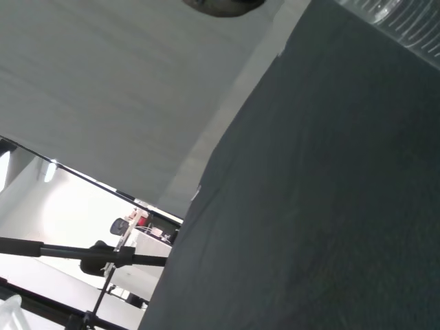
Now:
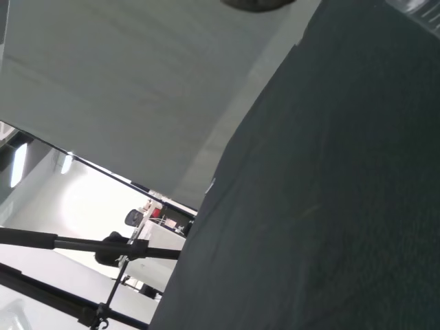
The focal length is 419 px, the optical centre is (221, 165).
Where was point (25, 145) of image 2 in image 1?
[8, 153]
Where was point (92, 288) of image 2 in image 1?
[78, 297]
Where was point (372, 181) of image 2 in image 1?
[345, 186]
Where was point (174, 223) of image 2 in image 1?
[161, 231]
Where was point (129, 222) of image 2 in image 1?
[114, 231]
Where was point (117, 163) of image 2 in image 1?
[103, 171]
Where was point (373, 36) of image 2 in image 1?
[349, 50]
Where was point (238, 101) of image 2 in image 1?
[224, 109]
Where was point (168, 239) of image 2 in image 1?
[154, 247]
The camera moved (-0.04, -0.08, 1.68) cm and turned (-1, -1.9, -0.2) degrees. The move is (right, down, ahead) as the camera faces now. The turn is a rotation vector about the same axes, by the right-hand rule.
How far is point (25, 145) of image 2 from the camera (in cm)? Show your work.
Same point in image 1: (8, 153)
Lens distortion: small
Without the rotation = (8, 153) rotated by (1, 1.9, 0.2) degrees = (25, 145)
Shift in x = 25 − 25 = 0 px, too small to triangulate
Depth by eye ≈ 599.5 cm
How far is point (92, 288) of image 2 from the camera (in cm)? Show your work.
Same point in image 1: (78, 297)
Lens distortion: small
Without the rotation = (78, 297) rotated by (1, 1.9, 0.2) degrees = (94, 287)
Shift in x = 94 − 92 = 2 px, too small to triangulate
Depth by eye ≈ 303.3 cm
